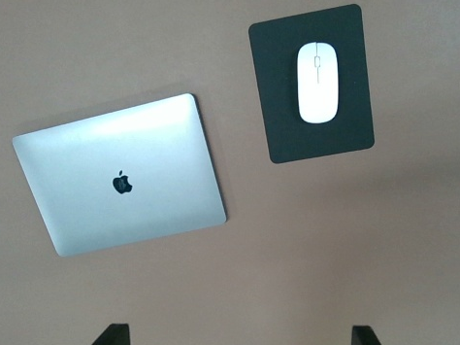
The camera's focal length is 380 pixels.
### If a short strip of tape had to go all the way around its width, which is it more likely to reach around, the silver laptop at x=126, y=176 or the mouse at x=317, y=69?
the mouse

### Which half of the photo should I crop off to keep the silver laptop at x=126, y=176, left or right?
right

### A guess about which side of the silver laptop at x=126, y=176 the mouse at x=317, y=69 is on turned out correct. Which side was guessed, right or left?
right

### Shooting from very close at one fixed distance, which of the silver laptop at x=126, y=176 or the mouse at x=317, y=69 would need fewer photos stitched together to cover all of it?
the mouse

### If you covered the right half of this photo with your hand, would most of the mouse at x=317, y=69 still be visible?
no

